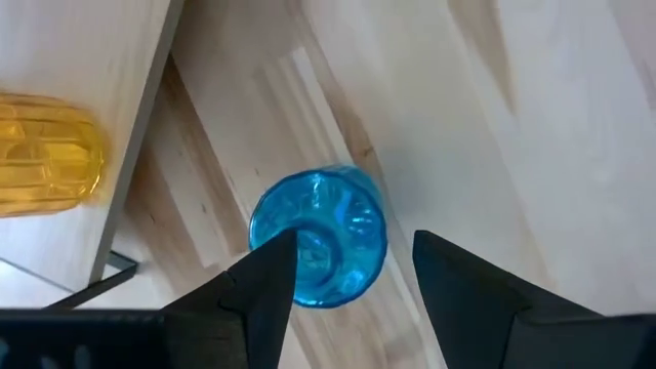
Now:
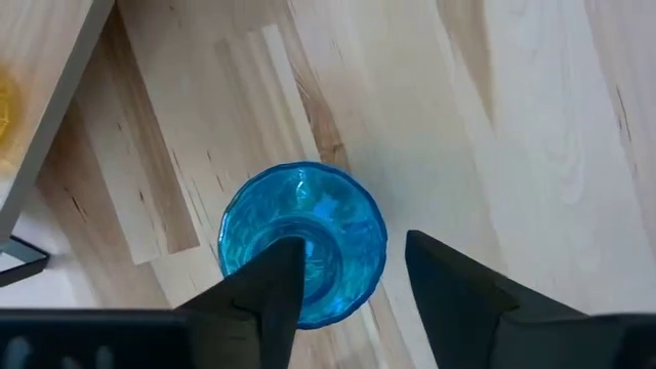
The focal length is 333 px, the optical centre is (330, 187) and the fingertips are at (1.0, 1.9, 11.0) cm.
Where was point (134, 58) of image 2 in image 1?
[187, 93]
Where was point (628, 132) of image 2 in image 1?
out of view
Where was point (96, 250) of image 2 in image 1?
[172, 256]
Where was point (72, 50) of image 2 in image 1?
[142, 95]
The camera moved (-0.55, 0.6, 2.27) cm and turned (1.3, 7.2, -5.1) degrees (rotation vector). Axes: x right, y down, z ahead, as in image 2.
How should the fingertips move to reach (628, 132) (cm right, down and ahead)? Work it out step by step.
In image 1: out of view, so can't triangulate
Depth ≈ 19.4 cm
Right of the camera ≈ 17.7 cm
Down from the camera ≈ -3.2 cm
From the fingertips = (right, down, depth) − fingertips = (17.7, -3.2, 19.4) − (1.0, 1.9, 11.0) = (16.7, -5.1, 8.4) cm
Between the fingers? no
